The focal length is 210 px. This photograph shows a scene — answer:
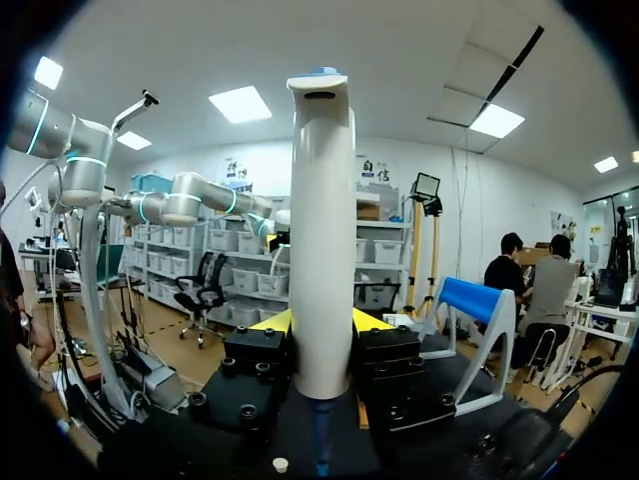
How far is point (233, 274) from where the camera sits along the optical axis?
7.435 ft

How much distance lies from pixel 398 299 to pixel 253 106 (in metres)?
2.776

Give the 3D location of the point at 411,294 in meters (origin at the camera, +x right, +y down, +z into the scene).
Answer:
(0.844, 0.574, 1.841)

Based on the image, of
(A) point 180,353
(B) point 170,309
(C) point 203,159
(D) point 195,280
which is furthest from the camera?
(C) point 203,159

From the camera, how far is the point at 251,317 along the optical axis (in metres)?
2.079

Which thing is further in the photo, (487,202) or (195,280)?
(487,202)

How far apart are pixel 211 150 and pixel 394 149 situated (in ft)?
9.552

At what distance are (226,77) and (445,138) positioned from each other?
109.31 inches

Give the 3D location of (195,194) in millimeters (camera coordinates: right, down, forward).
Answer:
(-436, -135, 613)

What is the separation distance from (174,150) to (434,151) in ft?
14.551

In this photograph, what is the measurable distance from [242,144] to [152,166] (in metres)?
2.439

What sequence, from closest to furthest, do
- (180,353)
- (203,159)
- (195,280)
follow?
(180,353), (195,280), (203,159)

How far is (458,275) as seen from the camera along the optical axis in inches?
92.73

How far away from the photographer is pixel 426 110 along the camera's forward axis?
1843 millimetres

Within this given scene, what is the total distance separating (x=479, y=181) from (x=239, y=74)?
10.961 ft

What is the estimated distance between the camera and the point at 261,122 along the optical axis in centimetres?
242.3

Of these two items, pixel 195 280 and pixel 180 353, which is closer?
pixel 180 353

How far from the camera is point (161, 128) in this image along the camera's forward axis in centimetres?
222.0

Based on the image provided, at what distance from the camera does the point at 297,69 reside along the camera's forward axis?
1.485 meters

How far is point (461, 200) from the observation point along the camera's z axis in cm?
242.6

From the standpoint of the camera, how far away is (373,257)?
7.067 feet

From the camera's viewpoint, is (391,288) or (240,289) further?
(240,289)

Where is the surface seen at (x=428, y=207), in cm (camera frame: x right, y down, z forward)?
(118.1, -30.3, 215.3)
